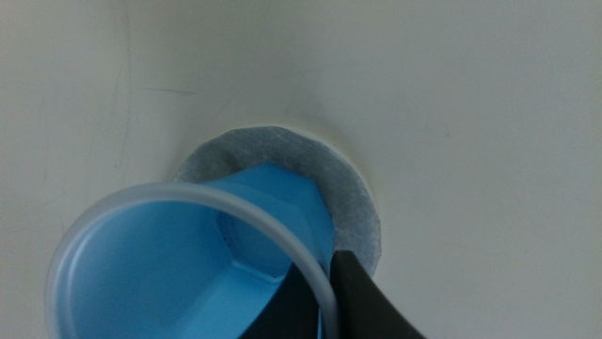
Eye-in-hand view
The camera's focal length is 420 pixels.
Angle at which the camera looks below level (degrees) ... 73
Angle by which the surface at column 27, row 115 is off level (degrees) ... 0
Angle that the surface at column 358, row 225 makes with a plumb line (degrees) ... 82
